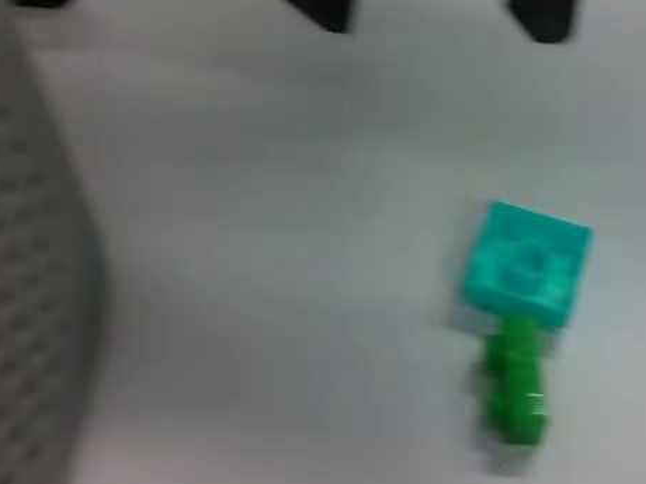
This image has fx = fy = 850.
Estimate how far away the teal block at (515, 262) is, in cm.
23.7
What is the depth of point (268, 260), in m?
0.26
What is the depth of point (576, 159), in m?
0.28
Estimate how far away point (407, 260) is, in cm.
25.9
